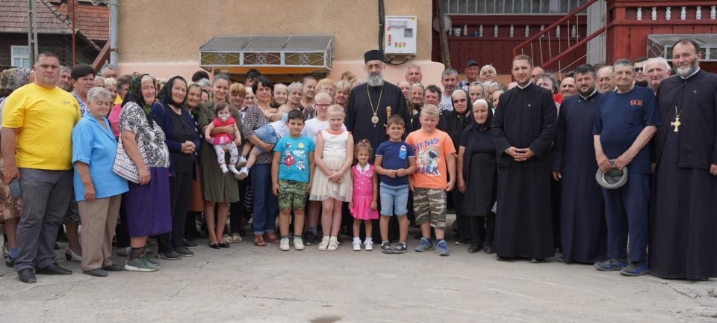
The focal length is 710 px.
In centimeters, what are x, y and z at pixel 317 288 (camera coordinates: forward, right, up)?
(562, -32, -101)

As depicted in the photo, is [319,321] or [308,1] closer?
[319,321]

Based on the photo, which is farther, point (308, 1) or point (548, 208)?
point (308, 1)

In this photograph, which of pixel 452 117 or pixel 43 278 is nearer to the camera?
pixel 43 278

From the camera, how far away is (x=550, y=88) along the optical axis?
26.5 feet

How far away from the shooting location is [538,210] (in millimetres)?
7055

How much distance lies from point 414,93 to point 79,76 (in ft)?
12.3

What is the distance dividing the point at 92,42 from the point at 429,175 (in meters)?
24.7

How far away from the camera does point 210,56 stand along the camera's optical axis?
1256 centimetres

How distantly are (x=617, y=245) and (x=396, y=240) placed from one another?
2497mm

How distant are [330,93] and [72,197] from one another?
10.3ft

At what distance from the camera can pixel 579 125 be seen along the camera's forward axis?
22.8 feet

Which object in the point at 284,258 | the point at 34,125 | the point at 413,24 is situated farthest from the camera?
the point at 413,24

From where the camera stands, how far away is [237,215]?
26.6 ft

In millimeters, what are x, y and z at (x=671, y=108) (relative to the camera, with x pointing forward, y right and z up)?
(6215, 2747, 468)

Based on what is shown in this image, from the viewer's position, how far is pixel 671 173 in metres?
6.15

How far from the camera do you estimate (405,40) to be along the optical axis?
40.8ft

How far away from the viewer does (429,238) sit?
7.64m

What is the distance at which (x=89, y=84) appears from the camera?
21.8ft

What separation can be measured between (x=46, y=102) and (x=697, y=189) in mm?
5571

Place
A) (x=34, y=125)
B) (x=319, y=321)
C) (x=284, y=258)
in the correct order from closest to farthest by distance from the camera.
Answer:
1. (x=319, y=321)
2. (x=34, y=125)
3. (x=284, y=258)

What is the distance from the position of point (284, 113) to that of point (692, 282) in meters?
4.47

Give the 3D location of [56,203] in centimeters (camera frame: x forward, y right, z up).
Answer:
(611, -260, -36)
